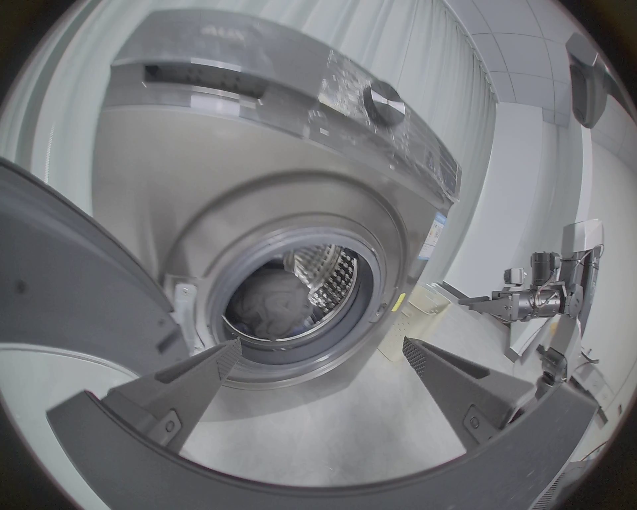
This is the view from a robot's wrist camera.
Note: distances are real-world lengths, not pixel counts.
How distant is point (333, 169) from point (231, 107)? Approx. 11.8 centimetres
From where the camera stands, is point (231, 107) or point (333, 169) closer? Point (231, 107)
Can you estimate how far point (301, 327) is from point (293, 119)? Approx. 43.6 centimetres
